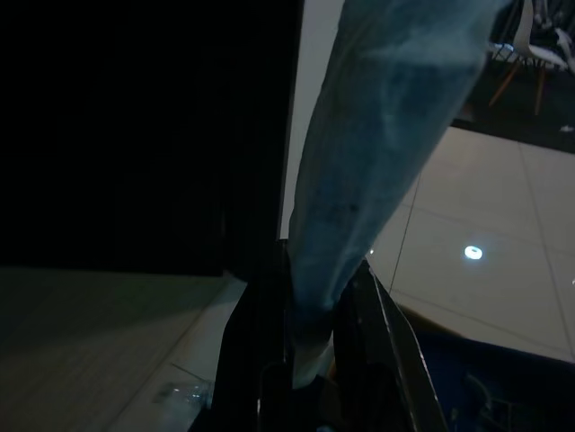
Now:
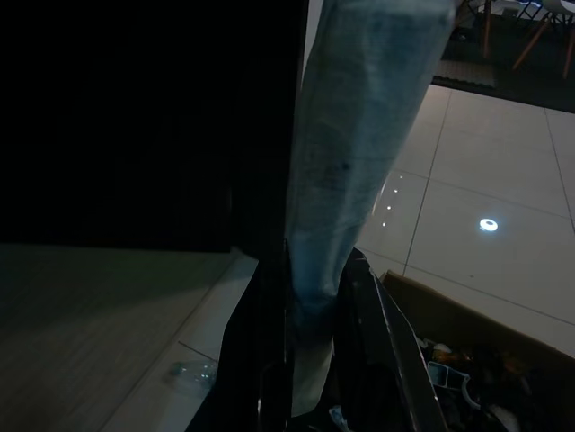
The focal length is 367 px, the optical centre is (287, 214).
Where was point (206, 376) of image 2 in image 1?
[197, 396]
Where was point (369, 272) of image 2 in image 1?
on the gripper
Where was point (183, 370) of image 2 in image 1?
[175, 390]
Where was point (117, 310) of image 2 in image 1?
[109, 331]
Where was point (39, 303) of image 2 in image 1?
[31, 325]
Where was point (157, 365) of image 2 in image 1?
[149, 387]
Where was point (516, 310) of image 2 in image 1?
[494, 332]
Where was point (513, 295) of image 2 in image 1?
[491, 319]
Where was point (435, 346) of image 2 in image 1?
hidden
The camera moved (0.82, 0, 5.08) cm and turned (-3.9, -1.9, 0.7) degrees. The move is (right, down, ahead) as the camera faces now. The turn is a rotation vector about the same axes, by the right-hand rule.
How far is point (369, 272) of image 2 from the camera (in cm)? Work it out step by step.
In image 1: it moves with the camera, so can't triangulate
Estimated depth ≈ 7.9 cm
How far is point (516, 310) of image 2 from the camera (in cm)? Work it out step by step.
In image 1: (494, 332)
Lens distortion: small
With the camera's turn undone = (494, 332) rotated by (3.9, 1.9, -0.7) degrees = (507, 304)
Parallax in x = 507 − 516 = -9 px, too small to triangulate
Estimated depth ≈ 92.3 cm
